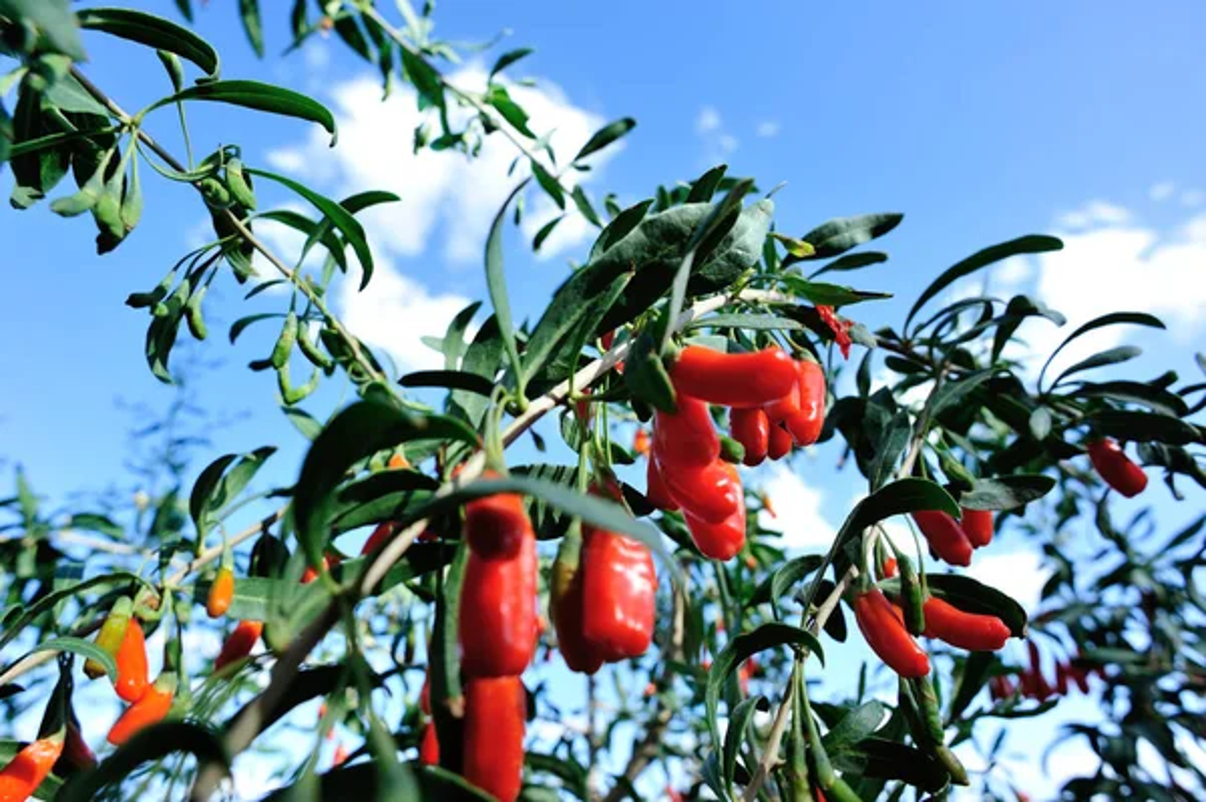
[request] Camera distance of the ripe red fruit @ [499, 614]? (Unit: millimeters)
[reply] 132 mm
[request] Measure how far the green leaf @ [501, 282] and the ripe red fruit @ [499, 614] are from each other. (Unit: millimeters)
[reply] 44 mm
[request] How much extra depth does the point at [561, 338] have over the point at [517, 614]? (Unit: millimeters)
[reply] 39 mm
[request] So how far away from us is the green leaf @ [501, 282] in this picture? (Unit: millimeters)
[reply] 153 mm
